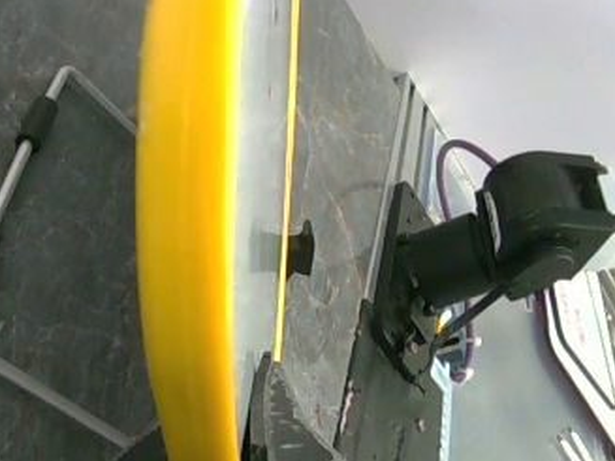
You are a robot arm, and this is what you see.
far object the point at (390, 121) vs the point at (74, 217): The point at (390, 121)
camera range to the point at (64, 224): 29.7 centimeters
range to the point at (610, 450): 100.1 centimeters
